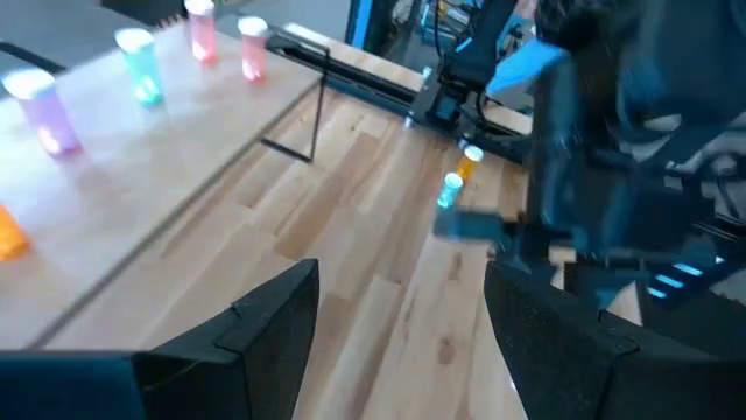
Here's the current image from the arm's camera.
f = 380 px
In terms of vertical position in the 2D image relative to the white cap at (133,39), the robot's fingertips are further down.
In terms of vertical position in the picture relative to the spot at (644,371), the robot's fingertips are further up.
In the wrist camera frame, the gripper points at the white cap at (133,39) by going up.
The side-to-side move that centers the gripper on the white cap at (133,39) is 22 centimetres left.
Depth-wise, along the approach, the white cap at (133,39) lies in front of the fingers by 26 centimetres.
